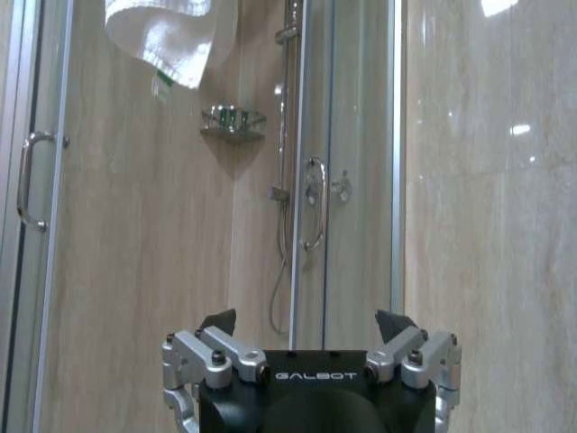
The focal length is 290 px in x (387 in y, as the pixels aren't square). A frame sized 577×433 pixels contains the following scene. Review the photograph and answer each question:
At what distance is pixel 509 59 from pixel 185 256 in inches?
51.30

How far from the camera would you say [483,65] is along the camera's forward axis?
2.765 feet

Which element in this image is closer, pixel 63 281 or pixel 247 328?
pixel 63 281

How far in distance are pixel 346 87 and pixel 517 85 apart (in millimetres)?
468

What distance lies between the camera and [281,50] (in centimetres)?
139.2

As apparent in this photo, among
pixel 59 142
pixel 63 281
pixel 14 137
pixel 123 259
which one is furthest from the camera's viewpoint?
pixel 123 259

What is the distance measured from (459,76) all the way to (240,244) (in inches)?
41.68

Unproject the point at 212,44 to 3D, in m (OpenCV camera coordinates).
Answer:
(-0.153, -0.254, 0.559)

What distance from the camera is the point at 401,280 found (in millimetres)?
921

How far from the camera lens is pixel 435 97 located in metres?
0.91

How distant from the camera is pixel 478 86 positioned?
0.85m

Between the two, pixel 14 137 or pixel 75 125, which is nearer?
pixel 14 137

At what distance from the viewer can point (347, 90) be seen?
0.97 metres

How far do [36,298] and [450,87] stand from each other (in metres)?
1.16

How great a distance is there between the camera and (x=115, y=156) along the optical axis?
3.743 ft

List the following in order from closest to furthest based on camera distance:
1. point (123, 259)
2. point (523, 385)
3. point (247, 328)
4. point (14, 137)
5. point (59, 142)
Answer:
point (59, 142) → point (523, 385) → point (14, 137) → point (123, 259) → point (247, 328)

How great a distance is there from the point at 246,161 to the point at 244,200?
0.15 metres

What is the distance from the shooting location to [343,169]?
3.571 feet

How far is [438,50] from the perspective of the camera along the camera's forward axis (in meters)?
0.92

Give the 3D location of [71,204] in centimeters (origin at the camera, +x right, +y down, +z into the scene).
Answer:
(-78.1, -4.6, 102.9)

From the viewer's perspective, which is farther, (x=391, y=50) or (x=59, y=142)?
(x=391, y=50)

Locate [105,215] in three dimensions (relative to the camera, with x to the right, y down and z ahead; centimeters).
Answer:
(-71.2, -1.9, 111.3)

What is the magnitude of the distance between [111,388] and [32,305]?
1.958 feet
